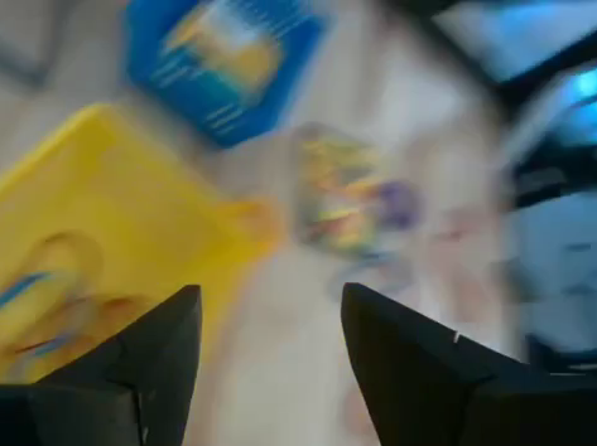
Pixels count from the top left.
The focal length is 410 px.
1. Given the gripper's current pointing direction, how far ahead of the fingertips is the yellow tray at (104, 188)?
5.3 inches.
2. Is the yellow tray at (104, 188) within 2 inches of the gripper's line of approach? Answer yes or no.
No.
